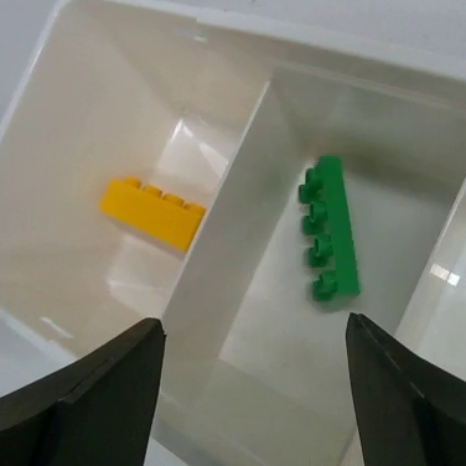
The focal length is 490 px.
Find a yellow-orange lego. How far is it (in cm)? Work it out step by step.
Position in the image: (153, 211)
Edges: (141, 232), (159, 189)
Apparent size = sqrt((159 - 141)**2 + (232 - 189)**2) = 47 px
True size ~ 2.5 cm
Distance from the camera = focal length * true size / apparent size = 490 * 2.5 / 47 = 26.1 cm
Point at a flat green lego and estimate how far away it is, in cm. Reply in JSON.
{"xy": [327, 229], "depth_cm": 21.9}
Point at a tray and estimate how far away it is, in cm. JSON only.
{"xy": [21, 174], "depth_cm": 22.8}
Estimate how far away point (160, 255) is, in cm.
28.0
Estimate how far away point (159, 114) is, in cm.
28.0
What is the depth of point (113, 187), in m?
0.261
